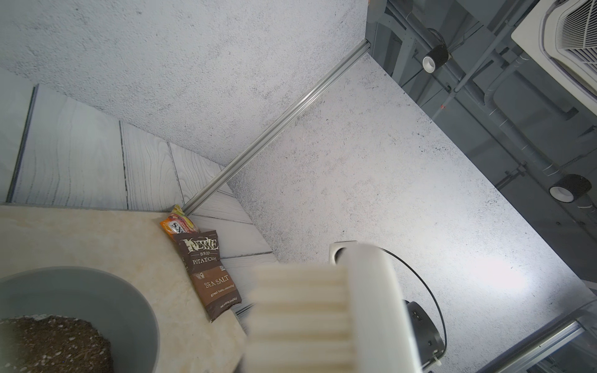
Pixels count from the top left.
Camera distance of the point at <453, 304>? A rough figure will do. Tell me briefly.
70 centimetres or so.
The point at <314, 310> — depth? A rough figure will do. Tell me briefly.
It's about 6 centimetres away.
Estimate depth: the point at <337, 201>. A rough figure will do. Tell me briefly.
Looks like 80 centimetres.
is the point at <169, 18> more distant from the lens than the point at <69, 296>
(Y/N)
Y
